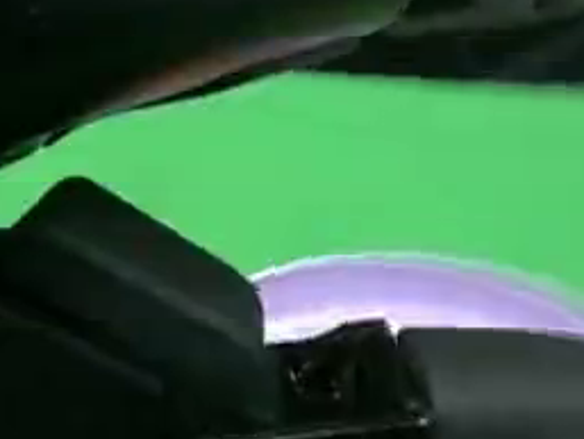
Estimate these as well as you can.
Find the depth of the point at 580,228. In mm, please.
Maybe 414 mm.
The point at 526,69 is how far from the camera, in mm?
Its depth is about 894 mm.
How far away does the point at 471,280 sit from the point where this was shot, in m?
Approximately 0.324 m.
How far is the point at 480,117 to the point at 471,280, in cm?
roughly 21.0 cm
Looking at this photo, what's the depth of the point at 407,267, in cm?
It's roughly 32.6 cm from the lens.
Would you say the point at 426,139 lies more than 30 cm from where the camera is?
Yes
